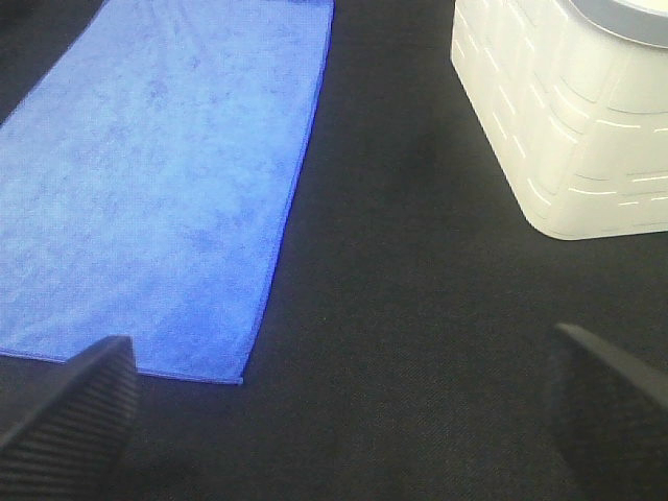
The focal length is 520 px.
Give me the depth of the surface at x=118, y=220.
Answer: approximately 45.6 cm
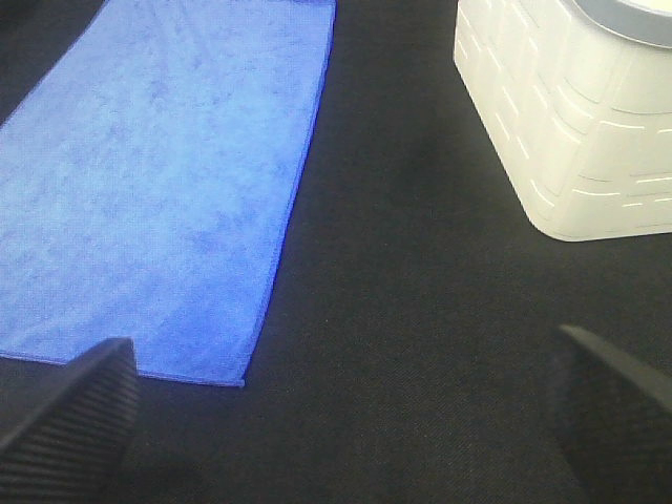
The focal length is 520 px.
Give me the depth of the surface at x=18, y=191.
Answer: approximately 47.6 cm
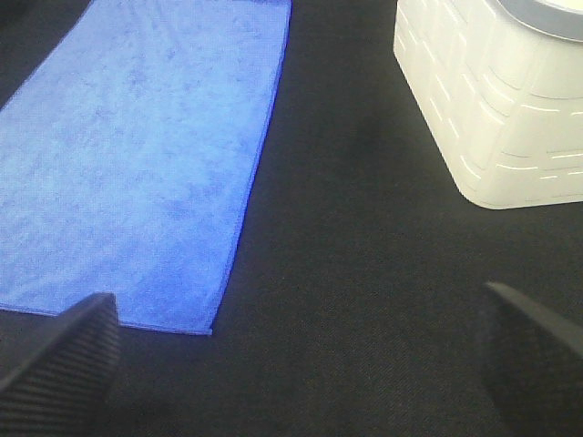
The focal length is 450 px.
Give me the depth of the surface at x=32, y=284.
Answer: approximately 39.5 cm
